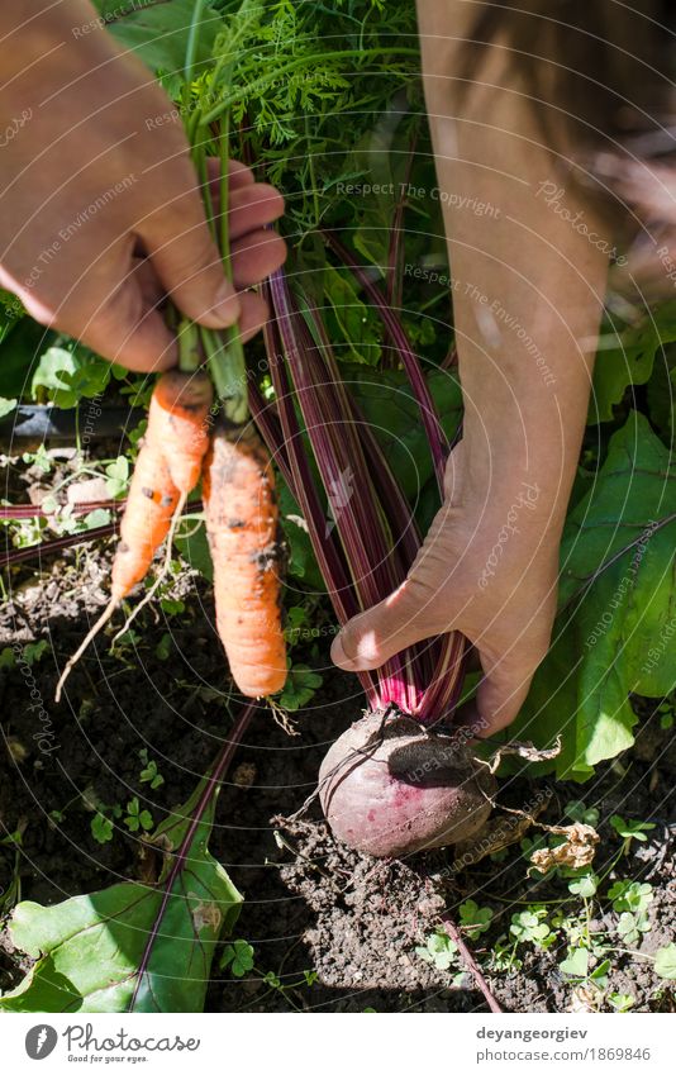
### Camera-to-pink beetroot root range?
(a) 8.4 inches
(b) 22.7 inches
(c) 13.8 inches
b

### Camera-to-carrot at x=157, y=488 range?
(a) 10.3 inches
(b) 21.1 inches
b

### Camera-to-plant stem at x=191, y=831 range?
(a) 36.2 inches
(b) 16.7 inches
(c) 24.6 inches
(d) 53.4 inches
c

### Camera-to-point x=279, y=290 range?
(a) 15.4 inches
(b) 23.6 inches
(c) 36.3 inches
(d) 10.0 inches
b

### Camera-to-point x=572, y=669 range?
(a) 23.9 inches
(b) 50.8 inches
(c) 11.3 inches
(d) 107.7 inches
a

### Camera-to-point x=106, y=732 range?
(a) 105.4 inches
(b) 25.6 inches
(c) 52.0 inches
(d) 213.6 inches
b

### Depth to point x=561, y=318, please.
(a) 47.3 inches
(b) 20.9 inches
(c) 31.4 inches
(d) 13.9 inches
b

